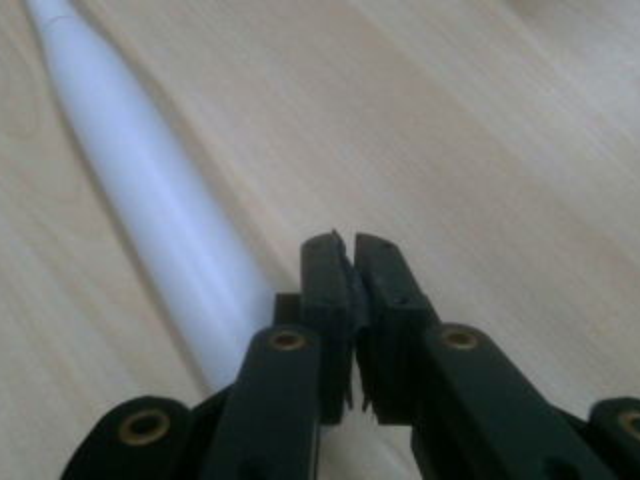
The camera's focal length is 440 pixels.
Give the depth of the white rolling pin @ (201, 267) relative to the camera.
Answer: Maybe 0.119 m.
